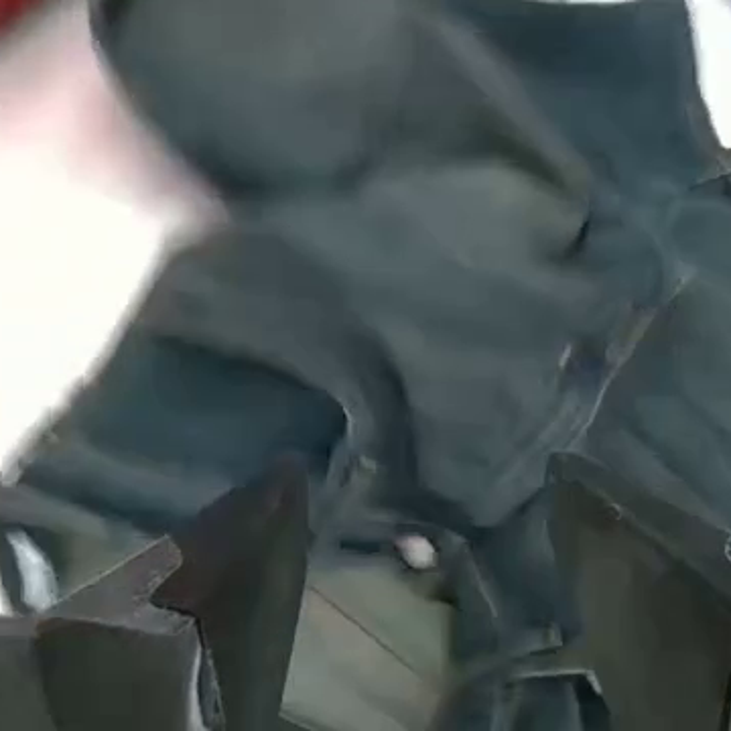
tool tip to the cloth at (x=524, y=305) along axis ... 9.0 inches
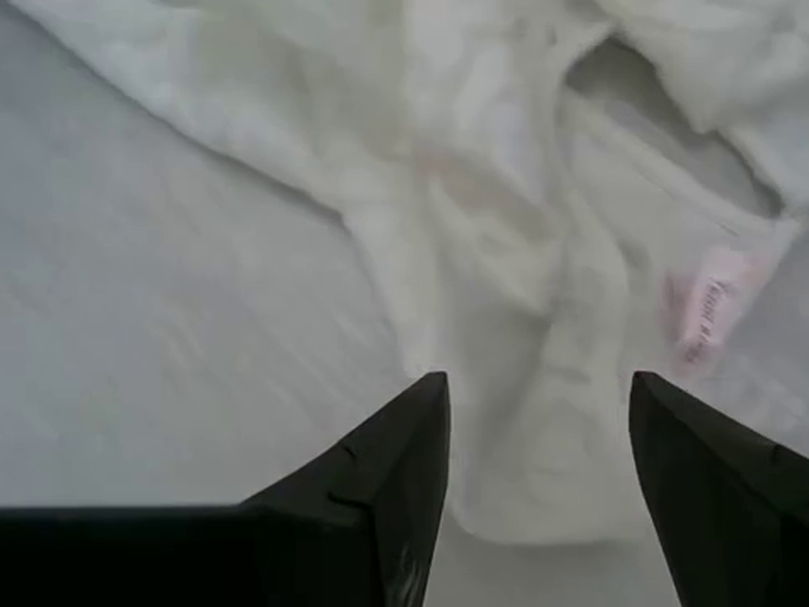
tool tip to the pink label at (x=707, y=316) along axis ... 2.4 inches
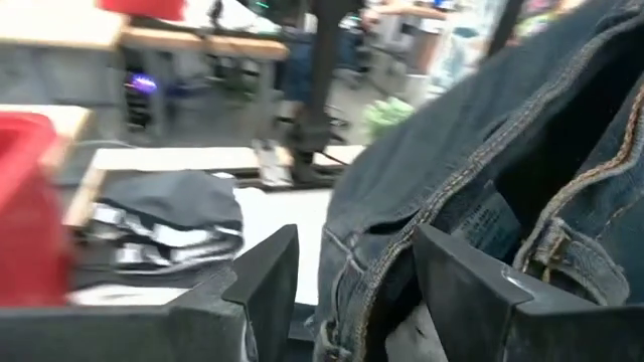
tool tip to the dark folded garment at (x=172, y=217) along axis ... 12.2 inches
